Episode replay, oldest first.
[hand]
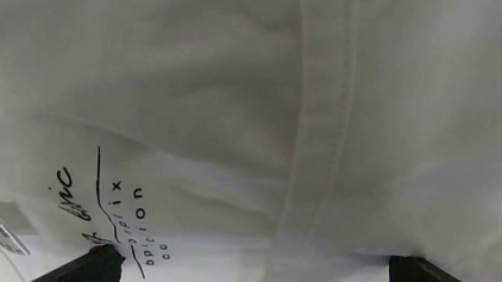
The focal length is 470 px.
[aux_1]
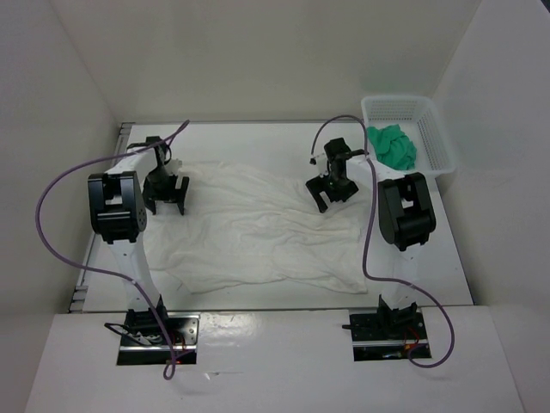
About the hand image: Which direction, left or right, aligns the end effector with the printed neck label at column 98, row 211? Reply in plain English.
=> I'd say left.
